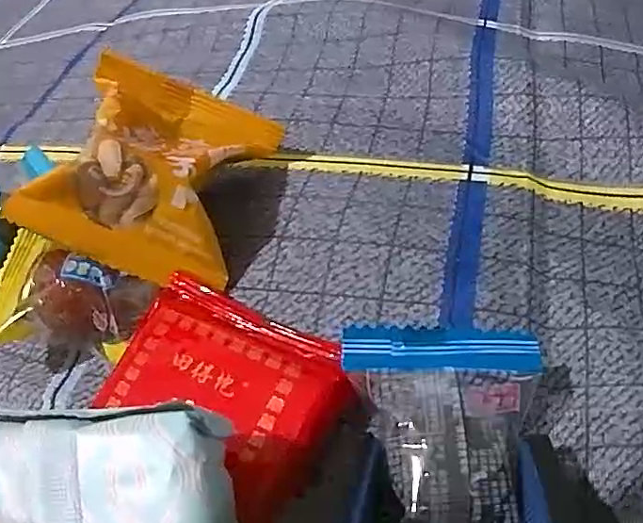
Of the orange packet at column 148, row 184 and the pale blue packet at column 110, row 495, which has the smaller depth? the pale blue packet
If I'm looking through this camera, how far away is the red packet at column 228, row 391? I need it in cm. around 12.8 centimetres
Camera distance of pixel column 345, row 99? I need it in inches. around 8.4 inches
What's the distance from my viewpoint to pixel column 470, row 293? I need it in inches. around 5.8 inches
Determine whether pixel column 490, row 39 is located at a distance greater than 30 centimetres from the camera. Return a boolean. false
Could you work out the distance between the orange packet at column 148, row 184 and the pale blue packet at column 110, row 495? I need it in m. around 0.086 metres
